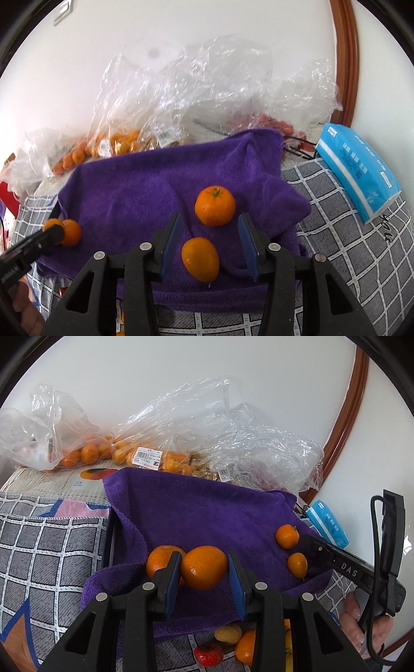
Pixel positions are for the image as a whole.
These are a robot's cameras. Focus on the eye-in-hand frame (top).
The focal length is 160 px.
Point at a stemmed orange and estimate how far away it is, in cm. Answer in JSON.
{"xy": [215, 209], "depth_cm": 15.0}
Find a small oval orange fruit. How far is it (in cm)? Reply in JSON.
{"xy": [201, 259], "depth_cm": 11.7}
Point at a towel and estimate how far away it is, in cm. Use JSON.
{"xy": [145, 186], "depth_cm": 22.5}
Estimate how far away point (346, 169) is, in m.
0.162
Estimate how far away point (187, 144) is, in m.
0.240
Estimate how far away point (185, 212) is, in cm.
18.1
